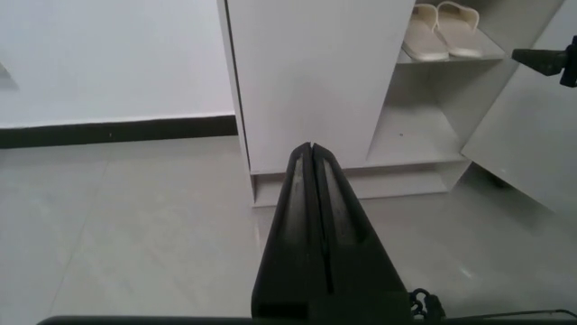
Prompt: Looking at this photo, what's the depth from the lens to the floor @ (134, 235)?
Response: Approximately 58 centimetres

